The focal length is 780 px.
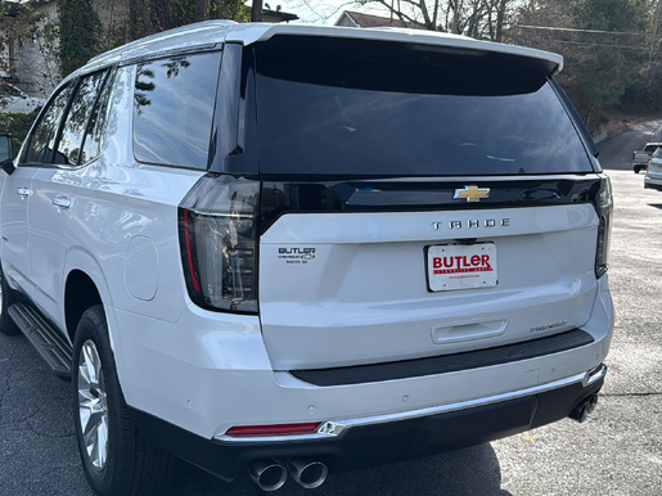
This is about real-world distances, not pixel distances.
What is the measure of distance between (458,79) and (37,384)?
334 cm

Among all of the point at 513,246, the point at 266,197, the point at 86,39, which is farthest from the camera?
the point at 86,39

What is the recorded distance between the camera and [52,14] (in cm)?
3744

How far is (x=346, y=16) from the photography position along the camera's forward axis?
190ft

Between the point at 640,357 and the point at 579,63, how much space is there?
2212 inches

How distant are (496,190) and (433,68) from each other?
551 mm

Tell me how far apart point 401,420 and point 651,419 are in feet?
8.36

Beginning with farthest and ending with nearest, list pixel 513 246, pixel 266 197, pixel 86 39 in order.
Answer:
pixel 86 39 > pixel 513 246 > pixel 266 197

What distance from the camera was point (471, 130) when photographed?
3.03 metres

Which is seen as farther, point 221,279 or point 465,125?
point 465,125

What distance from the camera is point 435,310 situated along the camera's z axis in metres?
2.80

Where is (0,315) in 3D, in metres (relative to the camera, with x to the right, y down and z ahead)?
(-2.55, 0.52, 6.00)

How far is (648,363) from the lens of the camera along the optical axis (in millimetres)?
5725

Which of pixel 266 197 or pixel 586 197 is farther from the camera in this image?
pixel 586 197

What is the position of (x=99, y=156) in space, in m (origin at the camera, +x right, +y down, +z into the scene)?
(-1.06, -0.42, 3.59)

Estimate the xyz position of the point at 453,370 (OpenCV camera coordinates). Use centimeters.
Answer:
(44, 44, 277)

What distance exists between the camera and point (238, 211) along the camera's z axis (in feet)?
8.33

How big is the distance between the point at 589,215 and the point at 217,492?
2.03 m

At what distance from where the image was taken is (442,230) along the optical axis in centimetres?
277

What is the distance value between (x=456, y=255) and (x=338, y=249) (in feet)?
1.65

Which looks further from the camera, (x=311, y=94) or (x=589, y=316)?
(x=589, y=316)

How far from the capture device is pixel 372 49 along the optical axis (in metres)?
2.86

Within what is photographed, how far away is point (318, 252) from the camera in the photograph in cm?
257
